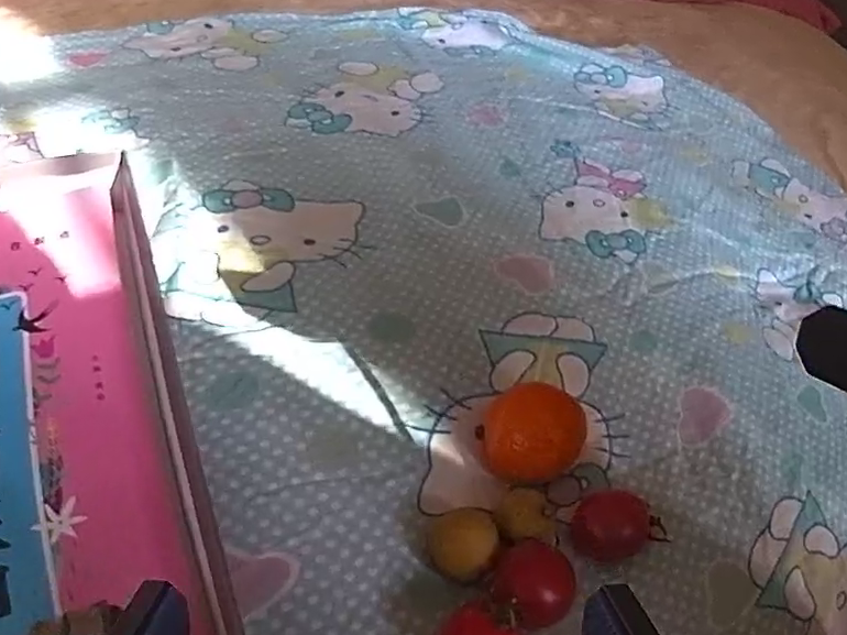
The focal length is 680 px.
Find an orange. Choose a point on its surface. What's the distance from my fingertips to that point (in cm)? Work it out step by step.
Where the fingertips would meet: at (391, 591), depth ≈ 13.1 cm
Orange: at (537, 428), depth ≈ 25.7 cm
Ahead = object depth − fingertip depth = 25.7 − 13.1 = 12.6 cm
Right of the fingertips ≈ 5.6 cm
Down from the fingertips ≈ -2.9 cm
Total distance = √(ahead² + right² + down²) = √(12.6² + 5.6² + (-2.9)²) = 14.1 cm
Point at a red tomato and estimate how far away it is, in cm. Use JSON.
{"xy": [537, 582], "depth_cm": 22.1}
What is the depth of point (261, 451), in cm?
25.2
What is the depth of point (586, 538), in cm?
24.6
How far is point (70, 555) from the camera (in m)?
0.208
